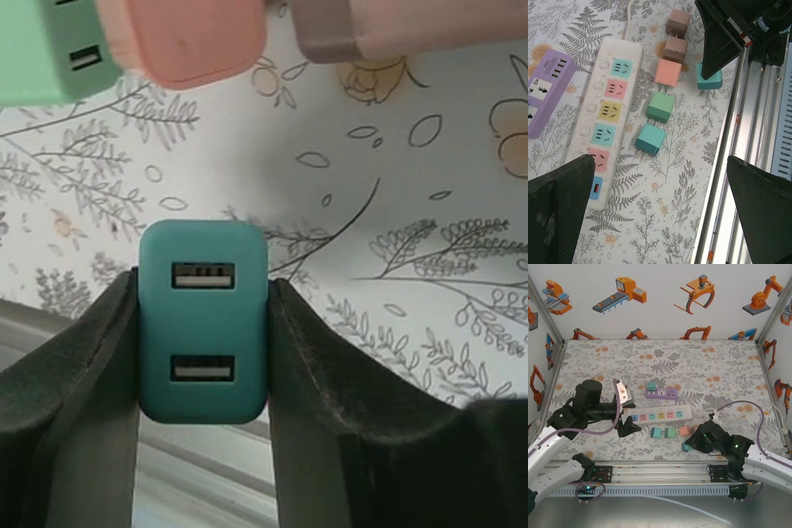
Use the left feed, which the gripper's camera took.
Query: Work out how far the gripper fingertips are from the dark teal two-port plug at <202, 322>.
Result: approximately 2.4 centimeters
